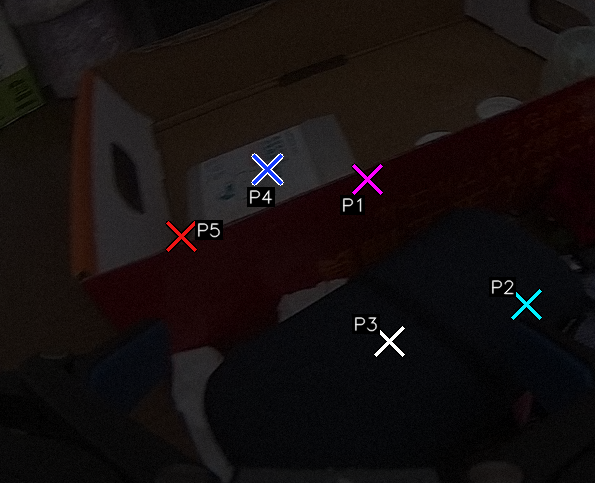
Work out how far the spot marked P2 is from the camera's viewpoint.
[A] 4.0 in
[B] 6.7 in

[B] 6.7 in

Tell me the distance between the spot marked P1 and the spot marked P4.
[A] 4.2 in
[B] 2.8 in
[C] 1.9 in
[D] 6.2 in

[B] 2.8 in

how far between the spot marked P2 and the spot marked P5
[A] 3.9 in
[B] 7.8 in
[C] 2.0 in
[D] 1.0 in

[B] 7.8 in

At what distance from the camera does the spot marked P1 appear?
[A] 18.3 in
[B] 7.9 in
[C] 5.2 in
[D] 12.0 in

[B] 7.9 in

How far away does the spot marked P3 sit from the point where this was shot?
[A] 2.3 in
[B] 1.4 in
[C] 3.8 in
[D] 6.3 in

[D] 6.3 in

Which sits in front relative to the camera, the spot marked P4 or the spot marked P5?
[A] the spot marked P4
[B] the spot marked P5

[A] the spot marked P4

